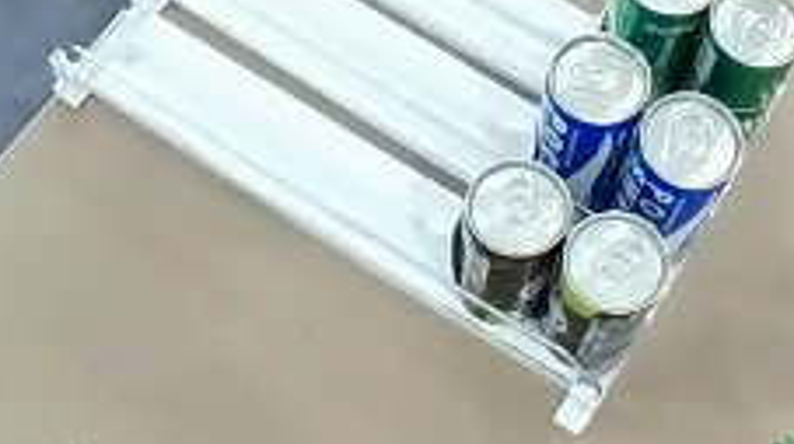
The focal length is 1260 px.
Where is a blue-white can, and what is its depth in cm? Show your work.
Location: (687, 152)
Endpoints: (642, 216), (717, 102)
Span in the image = √((717 - 642)² + (216 - 102)²) = 136 px
Real span ≈ 6.9 cm
Distance from the camera = focal length · real span / span in the image = 1260 · 6.9 / 136 = 63.9 cm
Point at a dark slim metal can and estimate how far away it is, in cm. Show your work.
Location: (617, 260)
Endpoints: (560, 262), (644, 313)
Span in the image = √((644 - 560)² + (313 - 262)²) = 98 px
Real span ≈ 4.7 cm
Distance from the camera = focal length · real span / span in the image = 1260 · 4.7 / 98 = 60.4 cm
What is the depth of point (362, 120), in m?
0.761
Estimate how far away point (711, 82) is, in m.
0.659
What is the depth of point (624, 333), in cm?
62.2
